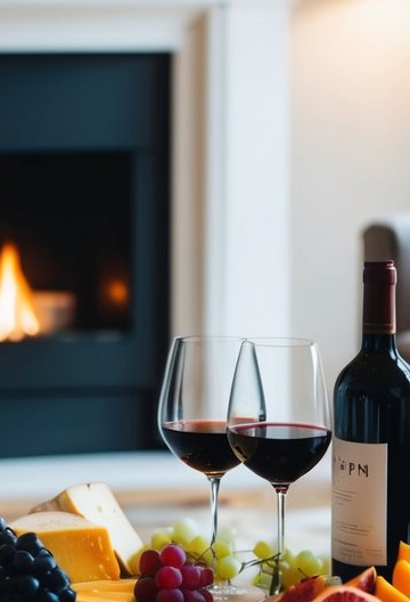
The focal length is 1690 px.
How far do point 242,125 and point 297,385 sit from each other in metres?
2.60

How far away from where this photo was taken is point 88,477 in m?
4.13

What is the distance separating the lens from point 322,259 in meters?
4.52

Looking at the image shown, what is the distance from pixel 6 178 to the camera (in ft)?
14.3

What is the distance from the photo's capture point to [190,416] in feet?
5.93

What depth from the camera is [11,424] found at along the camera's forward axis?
4.27 m

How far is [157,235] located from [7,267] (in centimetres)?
40

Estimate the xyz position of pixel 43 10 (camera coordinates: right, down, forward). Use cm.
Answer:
(-39, -71, 411)

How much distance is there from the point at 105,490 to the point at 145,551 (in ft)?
0.56

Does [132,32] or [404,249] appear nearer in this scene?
[404,249]

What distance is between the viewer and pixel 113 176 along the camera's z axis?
173 inches

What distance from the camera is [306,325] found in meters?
4.52

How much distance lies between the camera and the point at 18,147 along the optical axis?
4178mm

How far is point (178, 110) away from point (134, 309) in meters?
0.52

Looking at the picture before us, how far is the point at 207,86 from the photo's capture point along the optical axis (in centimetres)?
428

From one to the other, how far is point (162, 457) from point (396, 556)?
2.54 metres

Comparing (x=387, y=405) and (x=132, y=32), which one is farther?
(x=132, y=32)

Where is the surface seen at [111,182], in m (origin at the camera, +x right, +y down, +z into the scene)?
(-0.24, -0.31, 4.40)

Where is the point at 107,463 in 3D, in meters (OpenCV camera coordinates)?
(-0.24, 0.40, 4.26)

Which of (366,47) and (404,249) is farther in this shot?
(366,47)

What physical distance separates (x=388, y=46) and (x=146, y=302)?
0.95 meters

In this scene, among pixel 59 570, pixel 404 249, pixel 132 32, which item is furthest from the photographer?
pixel 132 32

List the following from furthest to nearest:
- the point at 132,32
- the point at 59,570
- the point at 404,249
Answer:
the point at 132,32 > the point at 404,249 > the point at 59,570
